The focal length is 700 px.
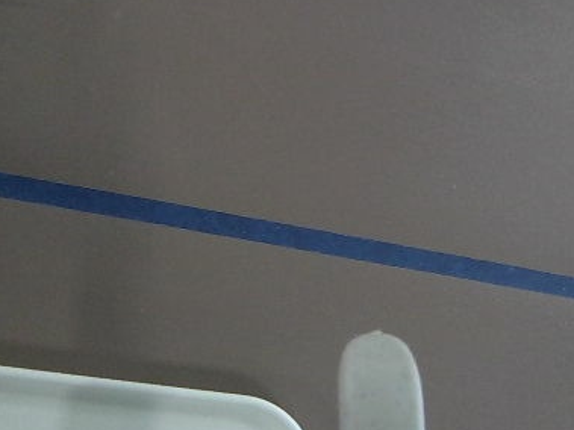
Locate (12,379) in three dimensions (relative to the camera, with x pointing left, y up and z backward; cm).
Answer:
(10.3, -6.2, -27.4)

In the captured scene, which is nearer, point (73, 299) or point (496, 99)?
point (73, 299)

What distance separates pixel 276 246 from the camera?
0.998 ft

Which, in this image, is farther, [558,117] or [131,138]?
[558,117]

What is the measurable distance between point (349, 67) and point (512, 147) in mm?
86

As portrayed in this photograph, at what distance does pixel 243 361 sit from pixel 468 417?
103mm

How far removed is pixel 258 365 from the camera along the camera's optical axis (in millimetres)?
296

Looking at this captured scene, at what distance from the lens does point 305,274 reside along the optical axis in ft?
0.998

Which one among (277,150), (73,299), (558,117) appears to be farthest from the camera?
(558,117)

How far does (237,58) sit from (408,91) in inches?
3.13

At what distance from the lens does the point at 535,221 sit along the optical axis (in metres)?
0.323

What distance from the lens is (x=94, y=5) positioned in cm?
30.6

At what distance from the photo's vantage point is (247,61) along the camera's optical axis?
312 millimetres

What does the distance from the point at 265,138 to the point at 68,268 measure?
0.097 metres

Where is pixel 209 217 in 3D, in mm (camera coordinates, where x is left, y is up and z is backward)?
(32, -1, -301)

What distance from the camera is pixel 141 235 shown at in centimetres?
29.6

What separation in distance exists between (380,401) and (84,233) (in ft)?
0.599

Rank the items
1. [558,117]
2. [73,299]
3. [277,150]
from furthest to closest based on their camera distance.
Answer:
[558,117]
[277,150]
[73,299]

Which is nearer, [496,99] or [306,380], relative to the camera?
[306,380]

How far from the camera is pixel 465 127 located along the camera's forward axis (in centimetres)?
32.4

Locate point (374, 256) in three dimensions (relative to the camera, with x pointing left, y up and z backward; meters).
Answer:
(-0.039, -0.018, -0.310)

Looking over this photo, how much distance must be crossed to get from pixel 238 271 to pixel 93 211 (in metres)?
0.064

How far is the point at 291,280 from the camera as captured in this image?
303 millimetres
